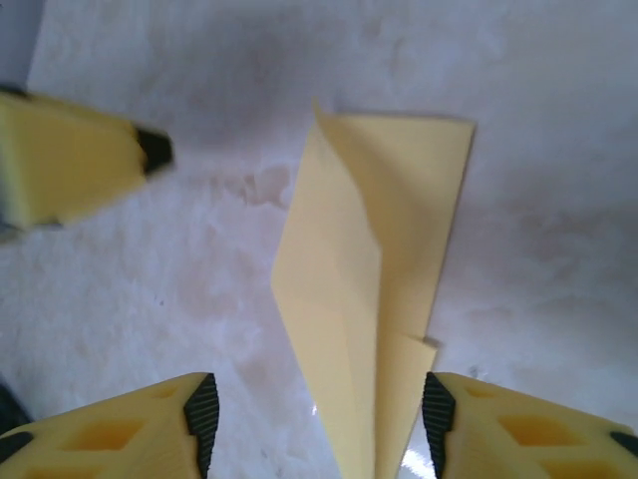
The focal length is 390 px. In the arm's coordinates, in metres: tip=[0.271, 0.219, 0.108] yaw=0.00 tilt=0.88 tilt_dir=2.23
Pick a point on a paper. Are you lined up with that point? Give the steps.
Paper: at (360, 261)
Spot straight below the gripper: (452, 360)
Offset right in the picture ≈ -0.044 m
Offset up in the picture ≈ 0.048 m
Picture right, in the arm's axes = (cos(yaw), sin(yaw)) = (cos(0.00), sin(0.00)) = (1.000, 0.000)
Picture up, in the arm's axes = (-sin(yaw), cos(yaw)) = (0.000, 1.000)
Move = offset right × picture right + offset up × picture up = -0.044 × (1.000, 0.000) + 0.048 × (0.000, 1.000) = (-0.044, 0.048) m
Goal = tip + move = (0.271, 0.219) + (-0.044, 0.048) = (0.227, 0.267) m
Distance to move = √((-0.044)² + 0.048²) = 0.065 m
Lined up (within 0.02 m)? 0.065 ≥ 0.02, so no
